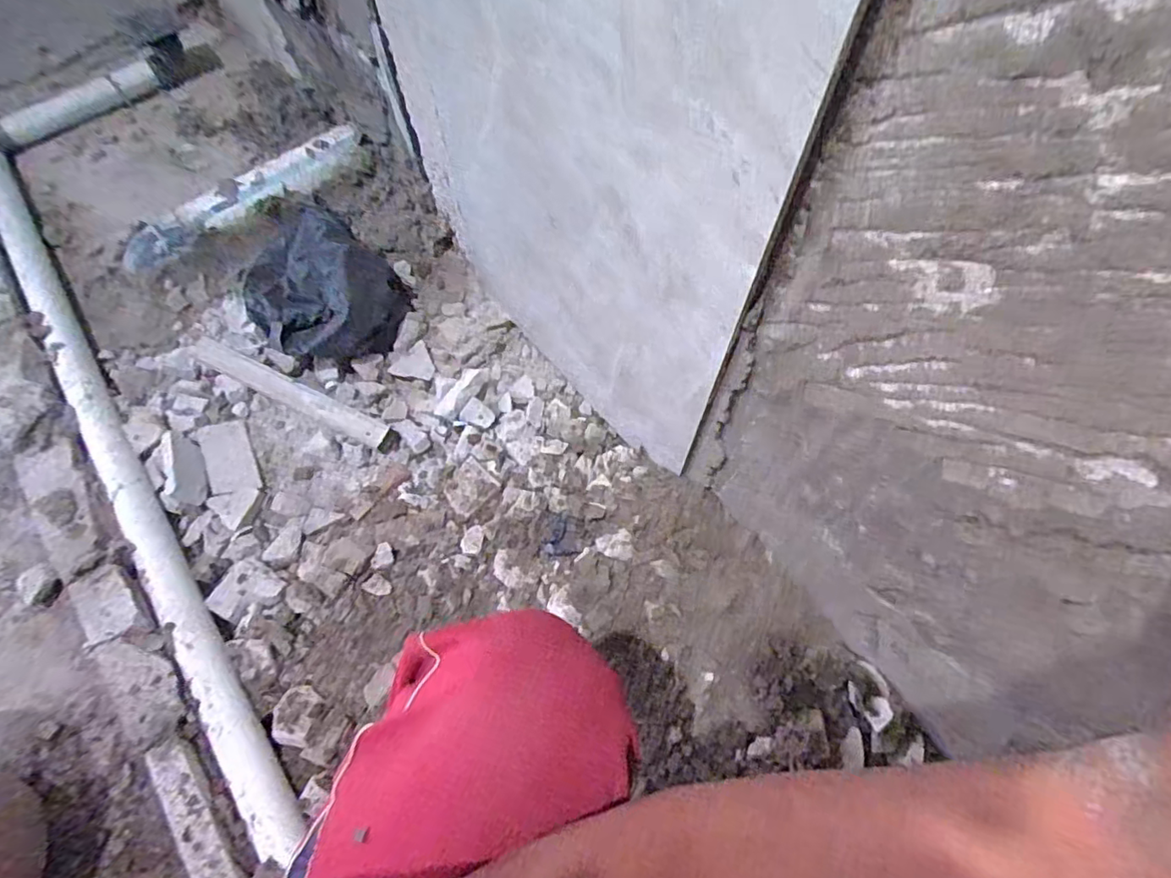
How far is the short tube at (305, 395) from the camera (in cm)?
81.7
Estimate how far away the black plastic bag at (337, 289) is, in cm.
86.8
